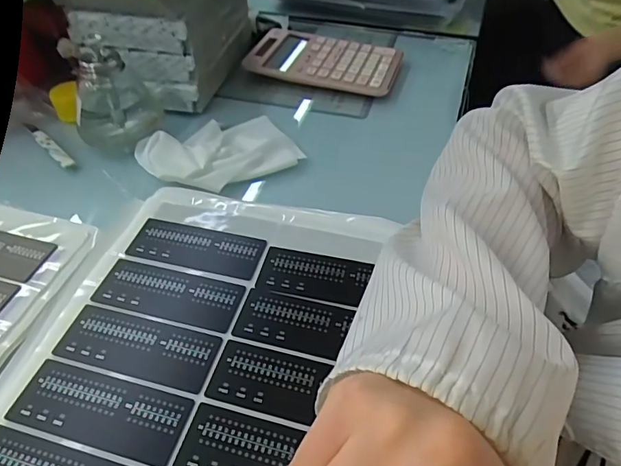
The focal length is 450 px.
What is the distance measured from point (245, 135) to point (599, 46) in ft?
2.221

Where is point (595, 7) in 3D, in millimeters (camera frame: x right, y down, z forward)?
(546, -432, 870)

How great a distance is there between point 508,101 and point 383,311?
179 mm

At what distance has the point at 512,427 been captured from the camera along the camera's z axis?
0.543 feet

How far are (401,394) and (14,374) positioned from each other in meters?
0.223

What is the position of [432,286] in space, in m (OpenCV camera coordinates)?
(0.059, 0.026, 0.218)

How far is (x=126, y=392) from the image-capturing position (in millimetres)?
247

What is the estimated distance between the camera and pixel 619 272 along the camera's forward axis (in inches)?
10.44

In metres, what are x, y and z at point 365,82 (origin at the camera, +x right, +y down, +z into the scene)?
(0.063, -0.172, 0.516)

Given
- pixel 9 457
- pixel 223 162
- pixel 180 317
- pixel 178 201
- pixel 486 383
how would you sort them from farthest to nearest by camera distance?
1. pixel 223 162
2. pixel 178 201
3. pixel 180 317
4. pixel 9 457
5. pixel 486 383

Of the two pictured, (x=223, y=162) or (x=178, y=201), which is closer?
(x=178, y=201)

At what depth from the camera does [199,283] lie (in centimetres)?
29.7

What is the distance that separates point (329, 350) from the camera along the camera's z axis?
0.861 feet

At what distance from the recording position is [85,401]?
24.3 centimetres

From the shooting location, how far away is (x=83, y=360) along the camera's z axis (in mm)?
261

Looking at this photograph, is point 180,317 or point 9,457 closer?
point 9,457

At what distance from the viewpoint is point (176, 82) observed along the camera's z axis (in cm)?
47.6

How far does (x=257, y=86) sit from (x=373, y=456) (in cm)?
47.7

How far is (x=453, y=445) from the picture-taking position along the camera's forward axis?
0.471 feet

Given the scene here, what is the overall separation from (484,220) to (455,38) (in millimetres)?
456

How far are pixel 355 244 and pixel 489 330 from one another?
13.9cm

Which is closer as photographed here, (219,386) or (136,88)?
(219,386)

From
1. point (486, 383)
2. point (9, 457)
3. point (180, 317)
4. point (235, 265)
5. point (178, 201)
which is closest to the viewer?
point (486, 383)
